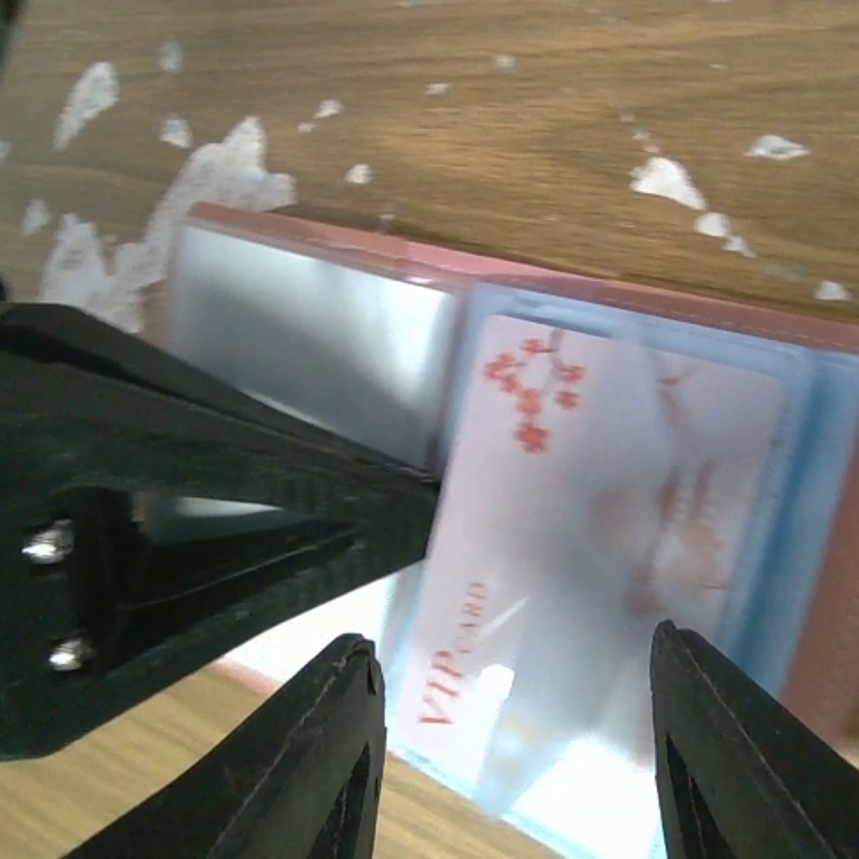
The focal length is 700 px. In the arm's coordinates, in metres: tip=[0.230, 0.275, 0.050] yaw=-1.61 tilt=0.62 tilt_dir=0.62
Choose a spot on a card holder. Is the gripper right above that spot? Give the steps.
Card holder: pixel (283, 299)
Spot straight below the gripper: (578, 628)
Offset right in the picture ≈ -0.064 m
Offset up in the picture ≈ 0.062 m
Picture right, in the arm's axes = (cos(yaw), sin(yaw)) = (cos(-1.61), sin(-1.61)) = (-0.039, -0.999)
Picture up, in the arm's axes = (-sin(yaw), cos(yaw)) = (0.999, -0.039)
Move = offset right × picture right + offset up × picture up = -0.064 × (-0.039, -0.999) + 0.062 × (0.999, -0.039) = (0.064, 0.062) m
Goal = tip + move = (0.230, 0.275) + (0.064, 0.062) = (0.294, 0.337) m
Distance to move = √(0.064² + 0.062²) = 0.089 m
Lined up (within 0.02 m)? 0.089 ≥ 0.02, so no
